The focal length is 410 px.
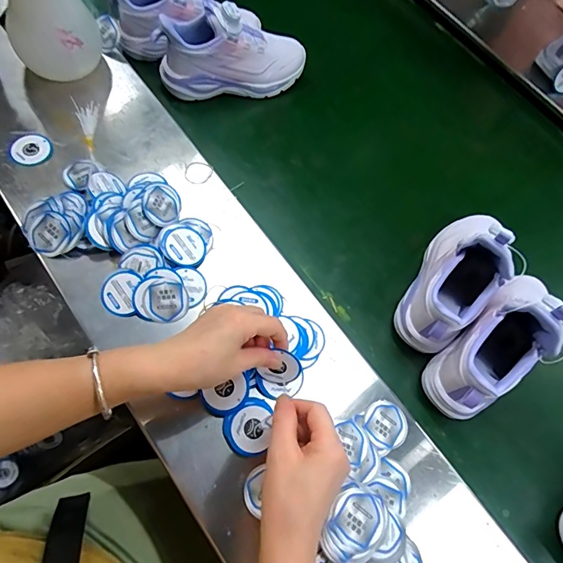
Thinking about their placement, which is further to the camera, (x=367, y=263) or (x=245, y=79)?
(x=245, y=79)

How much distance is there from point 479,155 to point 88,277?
605 mm

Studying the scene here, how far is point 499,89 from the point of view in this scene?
721 millimetres

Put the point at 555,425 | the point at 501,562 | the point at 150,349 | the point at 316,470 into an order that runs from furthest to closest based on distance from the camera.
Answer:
1. the point at 555,425
2. the point at 501,562
3. the point at 150,349
4. the point at 316,470

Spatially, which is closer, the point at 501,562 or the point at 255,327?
the point at 255,327

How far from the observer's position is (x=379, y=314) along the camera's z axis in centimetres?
52.8

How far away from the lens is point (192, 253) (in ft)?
1.59

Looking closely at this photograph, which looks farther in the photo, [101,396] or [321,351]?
[321,351]

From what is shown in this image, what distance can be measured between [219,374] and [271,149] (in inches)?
14.58

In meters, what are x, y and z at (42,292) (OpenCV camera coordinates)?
(-0.397, 0.018, 0.685)

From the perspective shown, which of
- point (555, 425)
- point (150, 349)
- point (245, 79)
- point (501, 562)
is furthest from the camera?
point (245, 79)

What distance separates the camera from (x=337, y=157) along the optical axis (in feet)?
2.02

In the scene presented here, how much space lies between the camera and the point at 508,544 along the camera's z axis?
414 mm

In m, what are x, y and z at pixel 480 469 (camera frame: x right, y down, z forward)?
(0.224, 0.212, 0.465)

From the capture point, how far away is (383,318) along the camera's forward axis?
1.728 feet

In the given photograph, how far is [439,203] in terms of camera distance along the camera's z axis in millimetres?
610

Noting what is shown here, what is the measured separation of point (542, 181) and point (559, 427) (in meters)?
0.39

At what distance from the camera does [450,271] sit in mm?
473

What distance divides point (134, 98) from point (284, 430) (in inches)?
19.12

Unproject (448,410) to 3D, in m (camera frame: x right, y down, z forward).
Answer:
(0.188, 0.145, 0.464)

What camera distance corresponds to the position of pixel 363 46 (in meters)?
0.70

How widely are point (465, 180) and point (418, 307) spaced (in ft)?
0.88

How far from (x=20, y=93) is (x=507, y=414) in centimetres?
75.5
